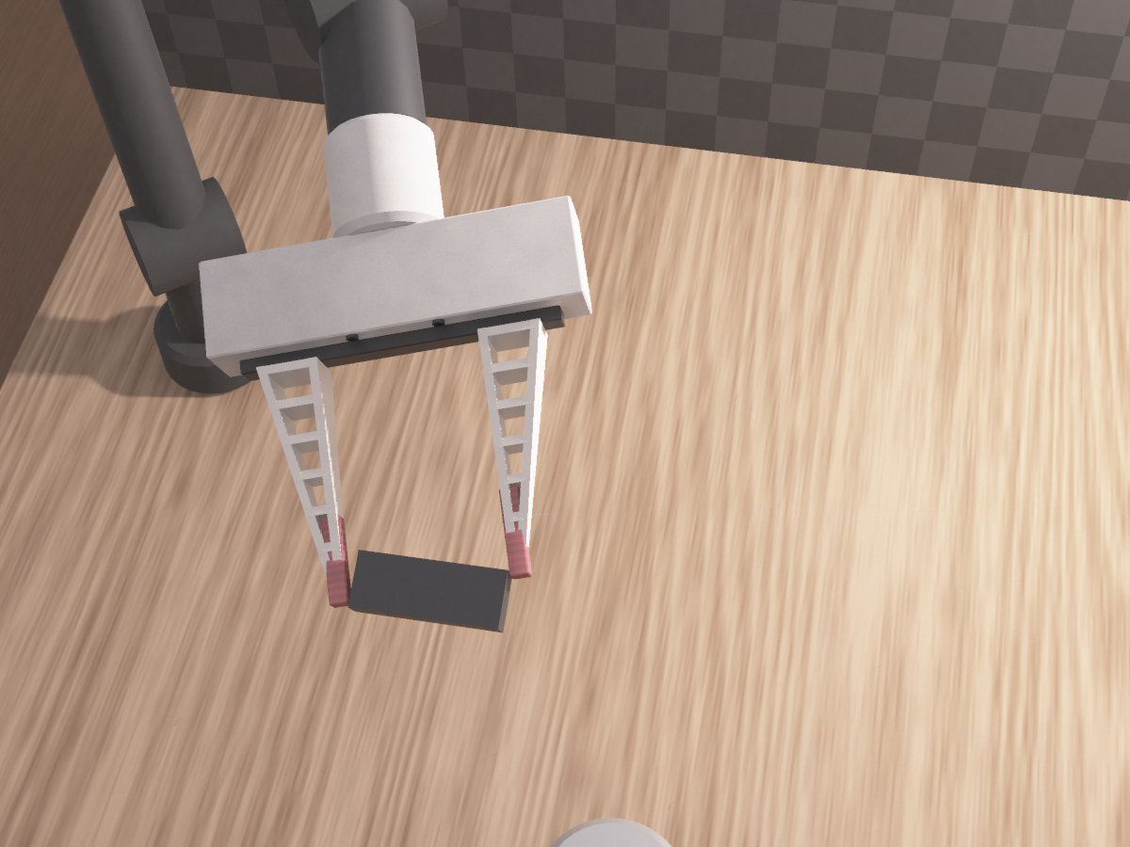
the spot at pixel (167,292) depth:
954 mm
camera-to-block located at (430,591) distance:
617 mm
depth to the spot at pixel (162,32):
1141 mm
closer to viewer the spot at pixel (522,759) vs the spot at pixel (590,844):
the spot at pixel (590,844)
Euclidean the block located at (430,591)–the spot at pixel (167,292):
404 mm
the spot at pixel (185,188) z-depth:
917 mm
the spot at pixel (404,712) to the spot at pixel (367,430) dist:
189 mm
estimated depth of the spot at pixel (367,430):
1002 mm
